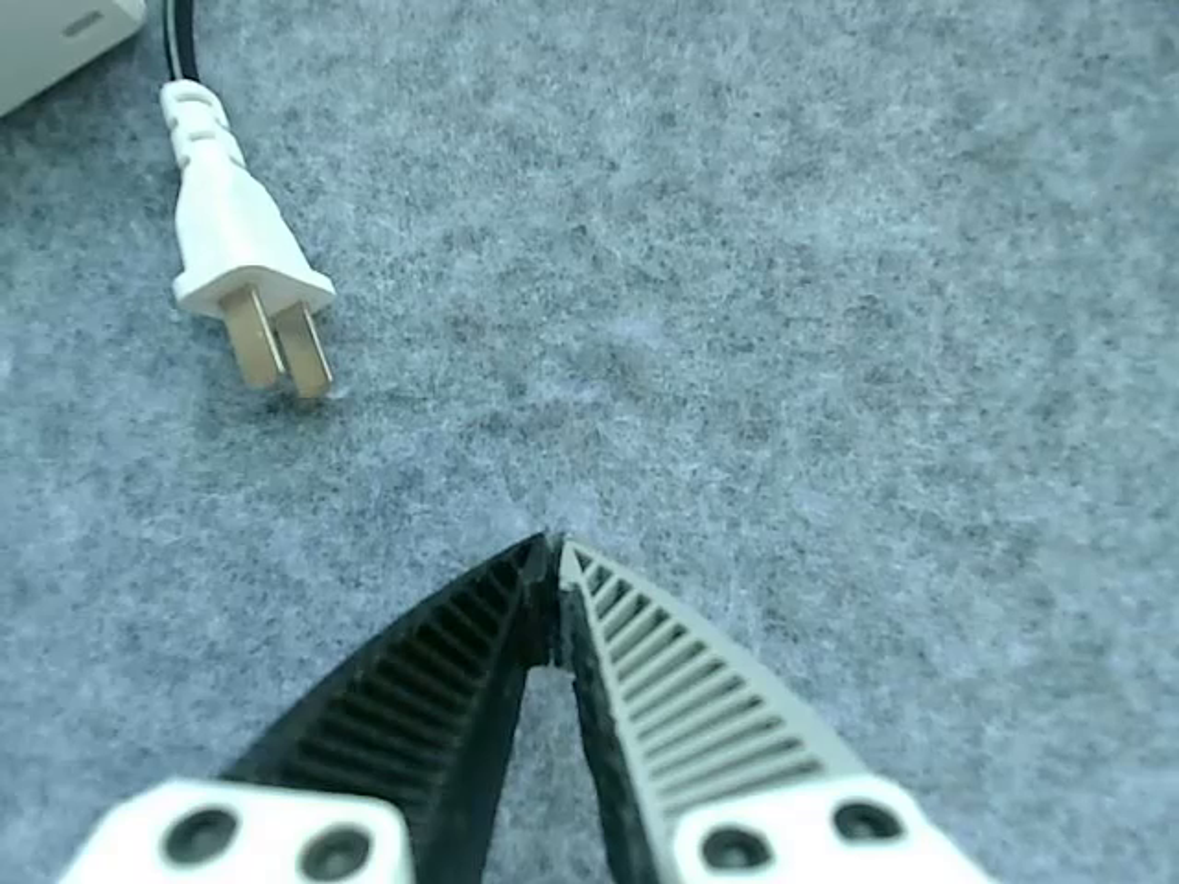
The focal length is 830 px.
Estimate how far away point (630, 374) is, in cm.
13.3
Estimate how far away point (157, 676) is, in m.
0.131
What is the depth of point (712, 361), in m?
0.133
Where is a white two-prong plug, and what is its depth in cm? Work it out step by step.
Position in the image: (247, 277)
Opposite edges: (174, 282), (280, 217)
Size in the image = √((280 - 174)² + (282 - 217)²) = 124 px
Actual size ≈ 1.9 cm
Distance = focal length × actual size / size in the image = 830 × 1.9 / 124 = 12.7 cm
